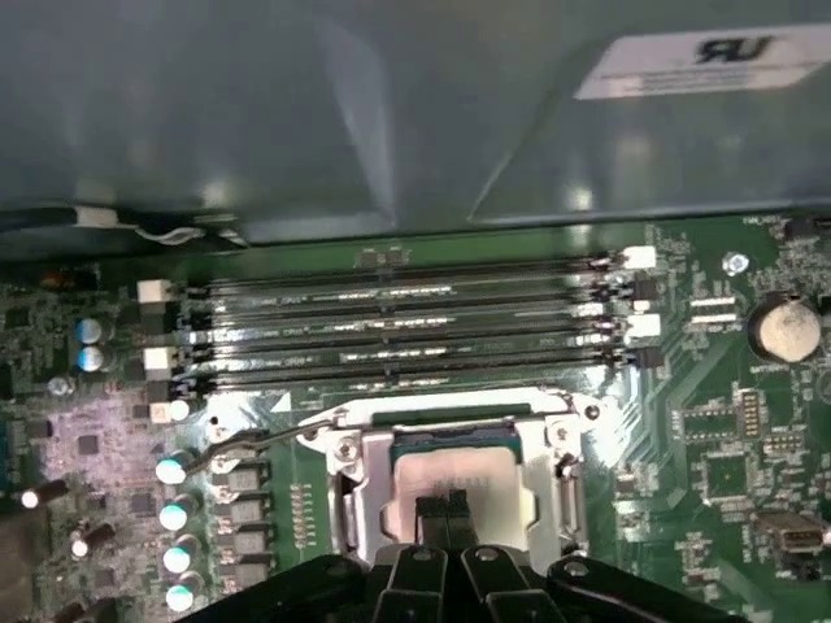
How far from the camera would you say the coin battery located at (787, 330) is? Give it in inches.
6.6in.
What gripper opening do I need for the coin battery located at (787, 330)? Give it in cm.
2.2cm.
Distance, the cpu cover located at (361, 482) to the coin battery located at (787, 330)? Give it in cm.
14.8cm.
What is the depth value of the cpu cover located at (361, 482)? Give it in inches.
6.6in.
